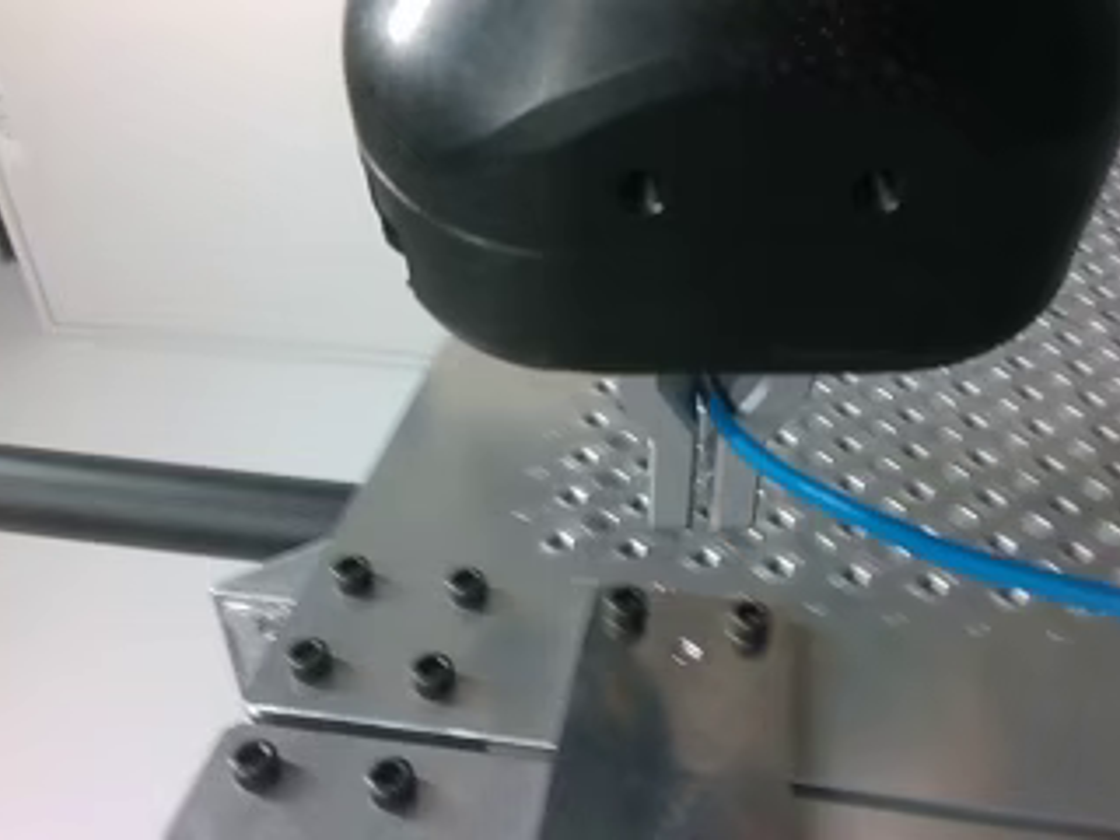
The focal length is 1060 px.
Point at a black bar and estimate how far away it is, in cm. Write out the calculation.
Location: (33, 491)
Endpoints: (103, 539), (112, 459)
Apparent size = √((112 − 103)² + (539 − 459)²) = 81 px
Physical size ≈ 2.7 cm
Distance = focal length × physical size ÷ apparent size = 1060 × 2.7 ÷ 81 = 35.3 cm
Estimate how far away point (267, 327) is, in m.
1.626
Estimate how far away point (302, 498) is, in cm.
35.0
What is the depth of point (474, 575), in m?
0.273
